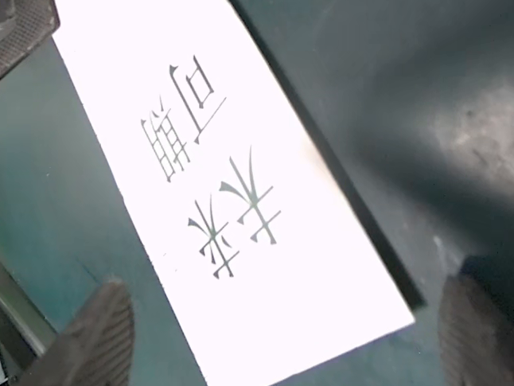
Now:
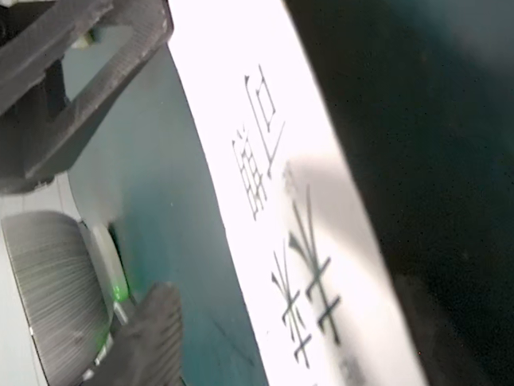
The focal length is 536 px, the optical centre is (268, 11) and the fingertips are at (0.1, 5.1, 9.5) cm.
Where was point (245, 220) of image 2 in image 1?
[155, 182]
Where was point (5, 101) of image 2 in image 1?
out of view
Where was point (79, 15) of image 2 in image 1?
out of view
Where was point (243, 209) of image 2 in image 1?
[153, 174]
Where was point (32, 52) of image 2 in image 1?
out of view
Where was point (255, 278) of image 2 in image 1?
[163, 226]
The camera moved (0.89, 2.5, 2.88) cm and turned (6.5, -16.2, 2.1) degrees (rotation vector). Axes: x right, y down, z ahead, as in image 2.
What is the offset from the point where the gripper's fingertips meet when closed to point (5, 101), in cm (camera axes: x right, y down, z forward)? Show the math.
In image 1: out of view, so can't triangulate
Depth: about 15.2 cm
Right of the camera: about -7.5 cm
Down from the camera: about 2.4 cm
From the fingertips = (right, down, depth) - fingertips = (-7.5, 2.4, 15.2) - (0.1, 5.1, 9.5) = (-7.6, -2.7, 5.7) cm
Between the fingers? no
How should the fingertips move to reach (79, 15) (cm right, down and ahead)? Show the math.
In image 1: out of view, so can't triangulate
Depth: about 16.0 cm
Right of the camera = (x - centre x) * depth / focal length = (79 - 268) * 16.0 / 536 = -5.6 cm
Down from the camera = (y - centre y) * depth / focal length = (15 - 11) * 16.0 / 536 = 0.1 cm
From the fingertips = (right, down, depth) - fingertips = (-5.6, 0.1, 16.0) - (0.1, 5.1, 9.5) = (-5.7, -5.0, 6.5) cm
Between the fingers? no
